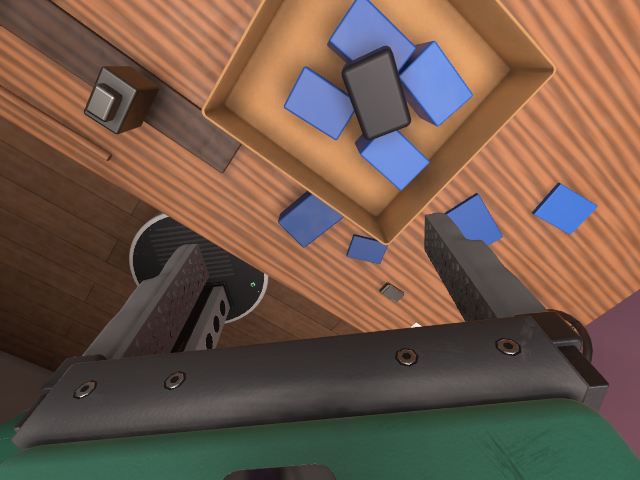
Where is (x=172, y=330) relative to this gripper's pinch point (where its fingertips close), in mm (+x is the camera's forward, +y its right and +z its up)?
(-35, -54, -32)

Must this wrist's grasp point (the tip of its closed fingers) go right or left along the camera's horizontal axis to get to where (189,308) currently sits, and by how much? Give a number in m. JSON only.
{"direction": "left", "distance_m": 0.054}

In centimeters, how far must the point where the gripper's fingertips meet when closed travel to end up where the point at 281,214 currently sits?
60.0

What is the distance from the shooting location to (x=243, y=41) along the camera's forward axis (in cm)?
49.8

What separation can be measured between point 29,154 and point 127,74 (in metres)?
1.274

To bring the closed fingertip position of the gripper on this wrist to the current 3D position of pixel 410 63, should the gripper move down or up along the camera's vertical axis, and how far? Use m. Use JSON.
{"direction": "up", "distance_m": 0.290}

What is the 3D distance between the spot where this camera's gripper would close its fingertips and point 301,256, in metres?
0.670

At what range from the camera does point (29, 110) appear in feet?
2.133

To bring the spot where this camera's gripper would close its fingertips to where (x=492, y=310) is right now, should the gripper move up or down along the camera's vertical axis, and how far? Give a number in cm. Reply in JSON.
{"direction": "down", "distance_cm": 1.7}

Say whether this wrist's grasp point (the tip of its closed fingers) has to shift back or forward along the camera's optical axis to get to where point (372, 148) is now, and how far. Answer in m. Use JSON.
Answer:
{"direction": "forward", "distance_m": 0.436}

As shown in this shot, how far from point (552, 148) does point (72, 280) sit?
2.100 m

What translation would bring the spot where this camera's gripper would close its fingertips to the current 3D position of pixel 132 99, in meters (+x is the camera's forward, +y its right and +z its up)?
(0.372, -0.301, 0.232)

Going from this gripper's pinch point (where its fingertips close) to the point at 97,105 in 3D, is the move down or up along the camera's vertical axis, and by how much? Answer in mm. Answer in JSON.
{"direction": "up", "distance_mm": 213}

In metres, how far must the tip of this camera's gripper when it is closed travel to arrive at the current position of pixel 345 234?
0.644

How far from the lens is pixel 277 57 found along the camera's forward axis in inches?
24.53

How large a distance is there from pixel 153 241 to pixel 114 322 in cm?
133.8

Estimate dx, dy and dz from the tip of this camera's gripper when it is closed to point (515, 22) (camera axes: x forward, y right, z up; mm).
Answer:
(323, 293, 325)

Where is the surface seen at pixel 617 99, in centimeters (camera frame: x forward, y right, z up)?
(66.8, 60.4, 28.5)

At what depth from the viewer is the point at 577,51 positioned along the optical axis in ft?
2.060

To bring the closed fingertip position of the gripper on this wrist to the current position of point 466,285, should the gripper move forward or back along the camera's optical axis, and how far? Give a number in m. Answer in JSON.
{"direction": "back", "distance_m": 0.051}
